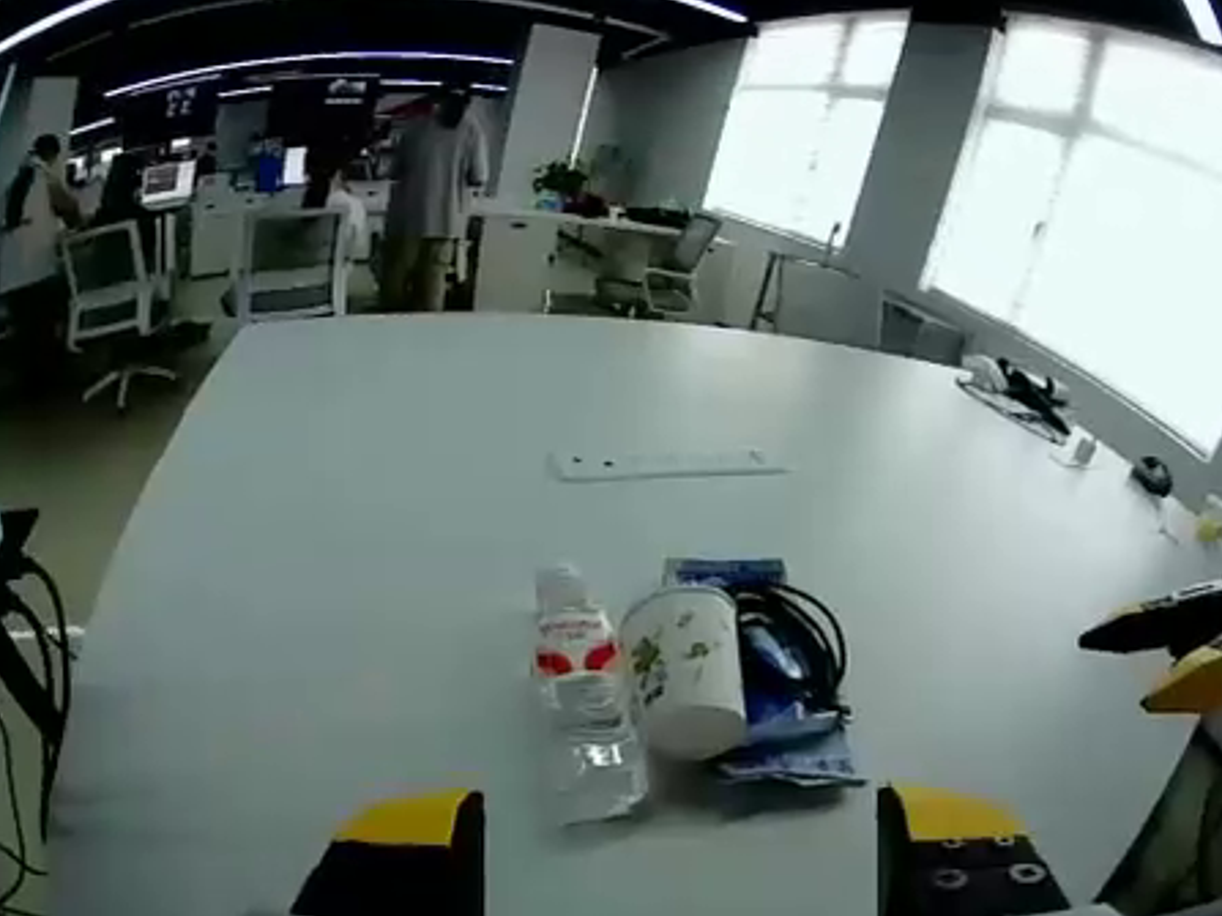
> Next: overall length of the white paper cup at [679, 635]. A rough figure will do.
Approximately 10cm.
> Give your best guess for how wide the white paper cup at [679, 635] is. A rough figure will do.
Approximately 6cm.
